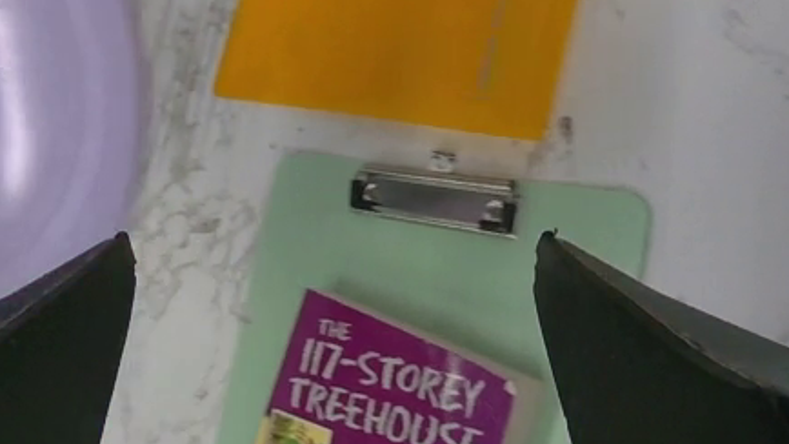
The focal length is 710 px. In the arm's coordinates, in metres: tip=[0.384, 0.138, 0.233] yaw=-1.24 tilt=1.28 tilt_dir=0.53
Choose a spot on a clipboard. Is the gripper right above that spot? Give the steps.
Clipboard: at (451, 282)
Spot straight below the gripper: (601, 339)
Gap right in the picture ≈ -0.069 m
Gap up in the picture ≈ 0.032 m
Picture right, in the arm's axes = (cos(yaw), sin(yaw)) = (cos(-1.24), sin(-1.24)) = (0.325, -0.946)
Picture up, in the arm's axes = (-sin(yaw), cos(yaw)) = (0.946, 0.325)
Move = gap right · picture right + gap up · picture up = -0.069 · (0.325, -0.946) + 0.032 · (0.946, 0.325) = (0.008, 0.076) m
New position = tip + move = (0.384, 0.138) + (0.008, 0.076) = (0.392, 0.214) m
Length of the move = √(0.008² + 0.076²) = 0.076 m
Lined up (within 0.02 m)? 0.076 ≥ 0.02, so no
